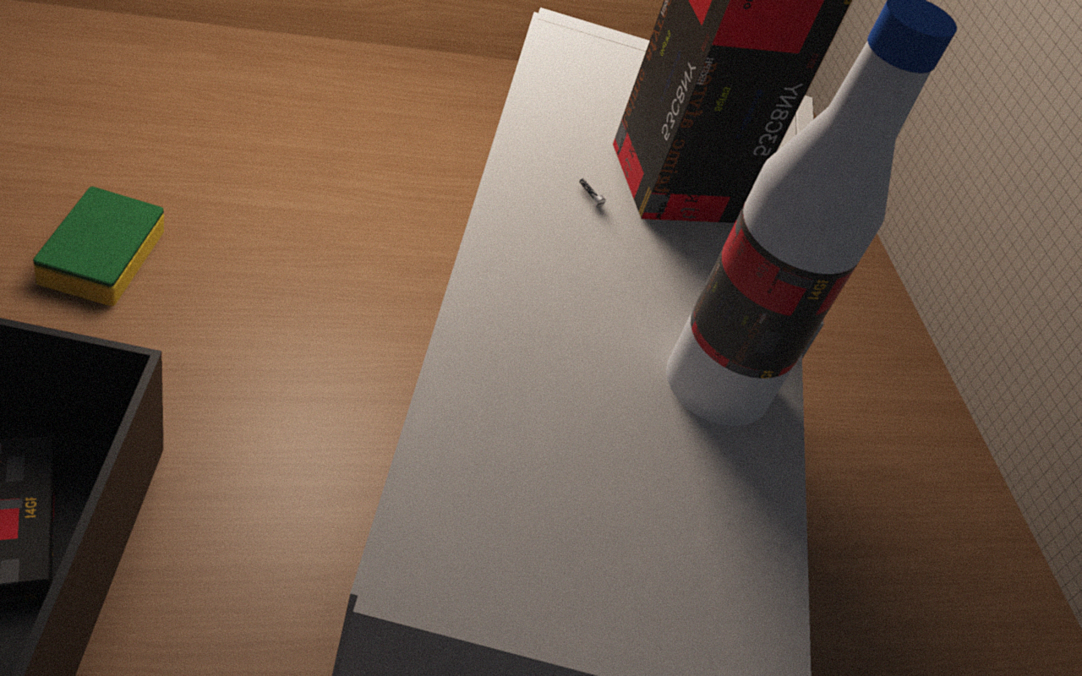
How far away from the viewer does the sponge located at column 99, row 246 sit, in inches? Just the number.
=> 37.5
Tell me how far it is between the bolt located at column 596, row 198 and the sponge located at column 99, row 246. Give it in inches. Just the number.
=> 20.0
How far back from the lens is the bottle located at column 805, row 226, in inches? Just the number.
=> 18.8
Based on this photo, what's the distance between the bottle located at column 805, row 226 and the point at column 665, row 474, in inches? Just the number.
=> 5.7
